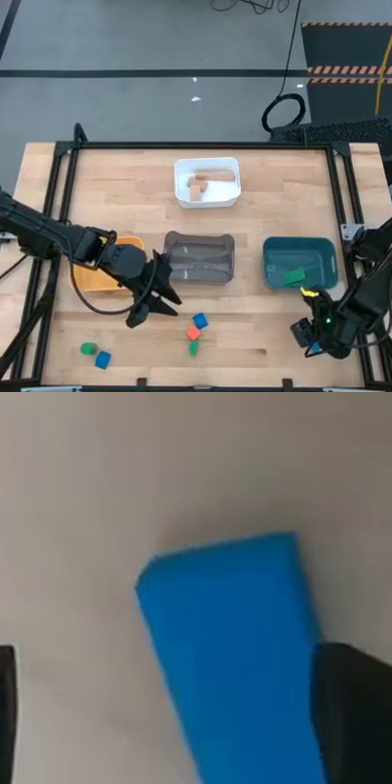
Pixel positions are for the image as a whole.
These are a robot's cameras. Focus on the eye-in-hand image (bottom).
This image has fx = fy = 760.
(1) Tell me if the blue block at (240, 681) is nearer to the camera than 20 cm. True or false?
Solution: true
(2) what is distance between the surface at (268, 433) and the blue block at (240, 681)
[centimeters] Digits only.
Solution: 4.6
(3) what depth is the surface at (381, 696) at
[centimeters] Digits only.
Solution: 8.9
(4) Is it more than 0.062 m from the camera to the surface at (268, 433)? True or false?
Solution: true
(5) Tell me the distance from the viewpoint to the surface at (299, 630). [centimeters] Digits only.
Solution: 13.9
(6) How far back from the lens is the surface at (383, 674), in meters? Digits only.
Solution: 0.097
